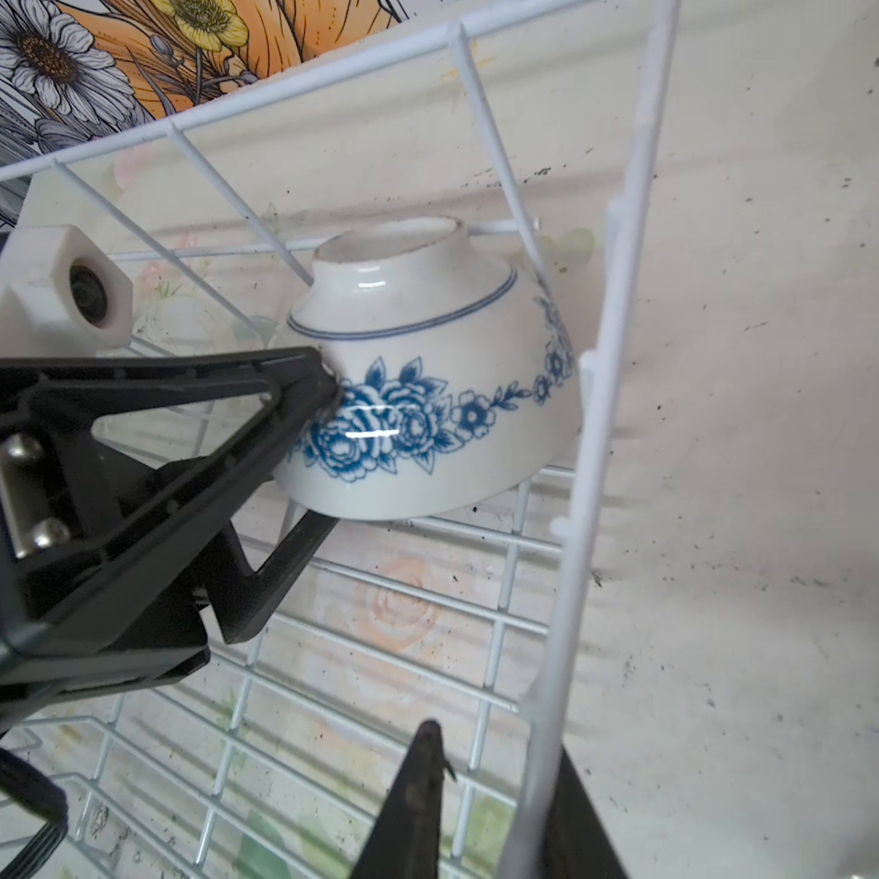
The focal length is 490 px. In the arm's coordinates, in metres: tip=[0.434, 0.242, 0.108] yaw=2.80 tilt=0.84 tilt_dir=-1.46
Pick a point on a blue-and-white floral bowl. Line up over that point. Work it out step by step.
Blue-and-white floral bowl: pixel (439, 396)
Where the gripper would land: (593, 683)
Offset right in the image ≈ -0.019 m
Offset up in the image ≈ 0.076 m
Image right, in the arm's axes = (cos(yaw), sin(yaw)) = (cos(2.80), sin(2.80)) = (-0.942, 0.335)
Image up, in the arm's axes = (-sin(yaw), cos(yaw)) = (-0.335, -0.942)
Move = offset right · image right + offset up · image up = -0.019 · (-0.942, 0.335) + 0.076 · (-0.335, -0.942) = (-0.008, -0.078) m
Goal = tip + move = (0.434, 0.242) + (-0.008, -0.078) = (0.426, 0.164) m
Length of the move = √((-0.008)² + (-0.078)²) = 0.078 m
Lined up before moving (within 0.02 m)? 0.078 ≥ 0.02, so no
